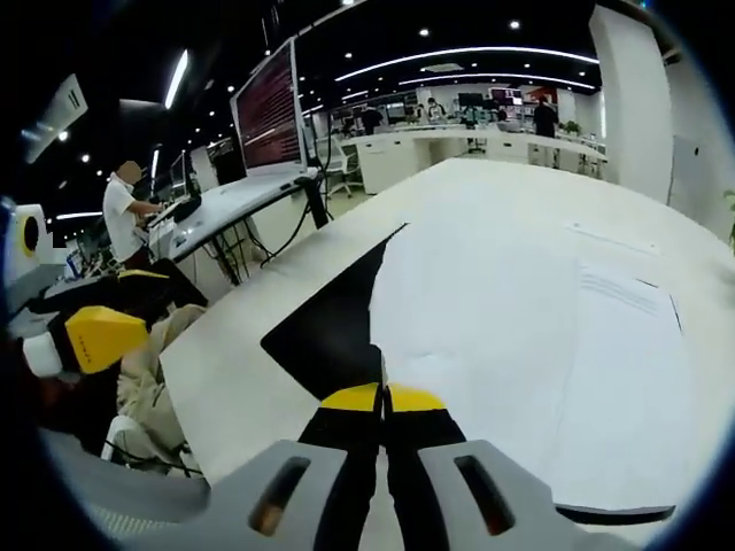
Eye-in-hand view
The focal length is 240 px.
What is the distance between the camera and the spot at pixel 412,330 in cm?
approximately 22.7 cm
i need the depth for the page located at 482,299
Measure in cm.
approximately 23.9 cm
Say how far the page located at 482,299 is from the spot at pixel 412,330. Measure in cm.
approximately 8.3 cm
How far from the camera would you say the spot at pixel 563,268 is in cm?
approximately 24.3 cm
Looking at this photo, is the spot at pixel 311,103 or the spot at pixel 414,206 farther from where the picture was taken?
the spot at pixel 311,103
What distance is the spot at pixel 234,437 from the camera at in cm?
approximately 15.6 cm
What's the spatial distance between the spot at pixel 563,268 and the spot at pixel 311,103 in cm?
approximately 587.0 cm
